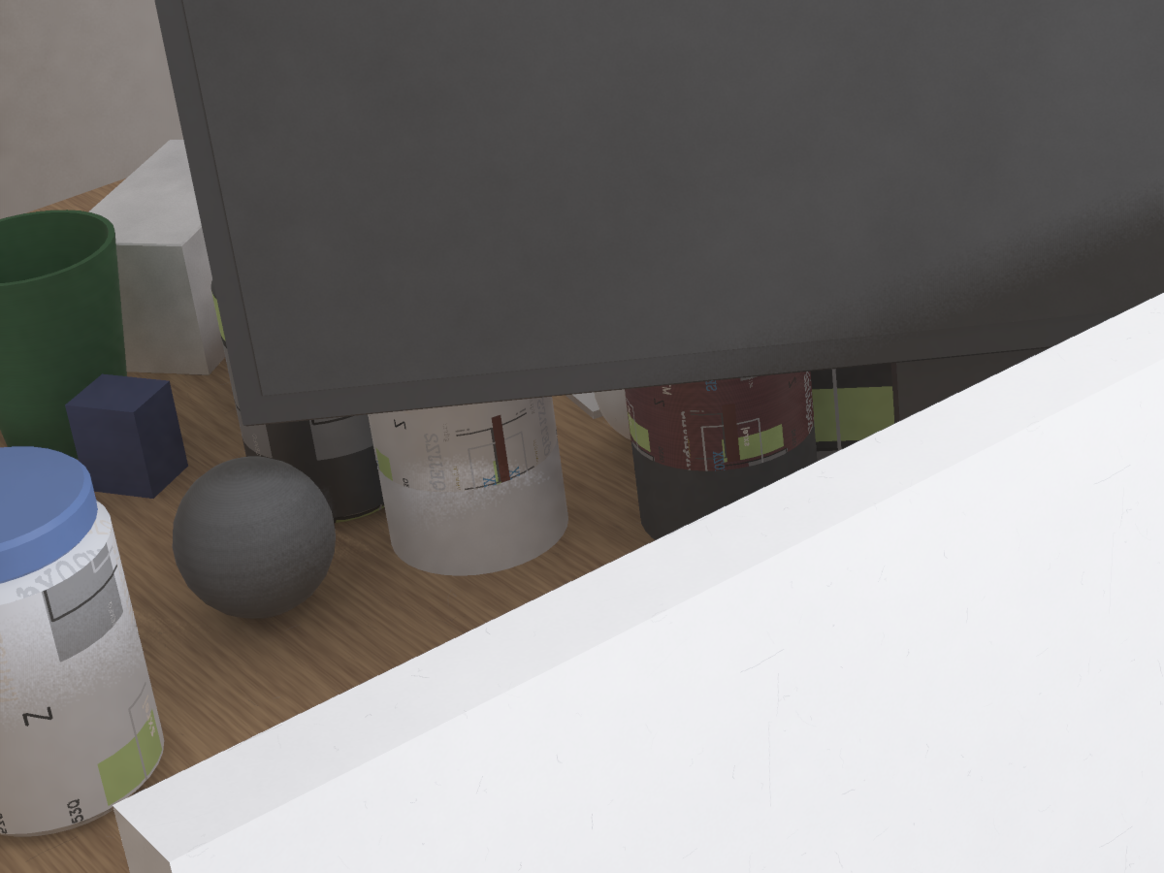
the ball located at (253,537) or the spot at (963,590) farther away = ball located at (253,537)
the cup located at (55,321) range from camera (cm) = 107.2
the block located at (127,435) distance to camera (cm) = 105.9
